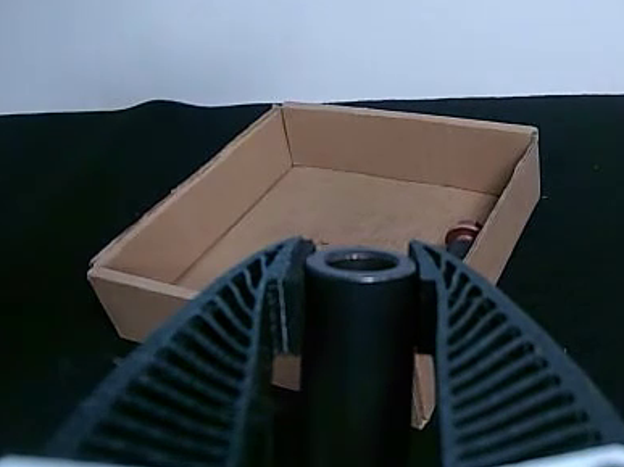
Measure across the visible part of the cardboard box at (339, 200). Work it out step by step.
True span ~ 20.3 cm
Opposite edges: (118, 237), (538, 168)
Span in pixels = sqrt((538 - 118)**2 + (237 - 168)**2) = 426 px
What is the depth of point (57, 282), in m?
0.38
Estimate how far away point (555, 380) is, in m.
0.10
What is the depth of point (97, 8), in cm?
52.9
